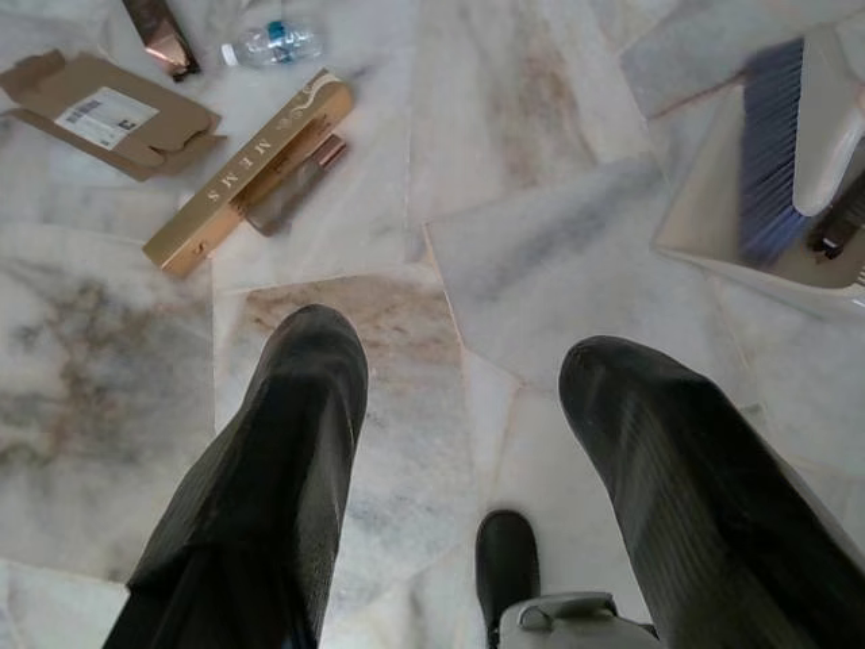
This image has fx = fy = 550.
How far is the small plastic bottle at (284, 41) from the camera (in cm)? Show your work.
Real span ≈ 14.6 cm
Endpoints: (221, 51), (319, 36)
Span in the image = √((319 − 221)² + (51 − 36)²) = 99 px
Distance from the camera = focal length × real span ÷ span in the image = 550 × 14.6 ÷ 99 = 81.1 cm
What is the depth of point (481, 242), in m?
0.750
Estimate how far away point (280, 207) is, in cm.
75.2
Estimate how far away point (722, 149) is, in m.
0.744
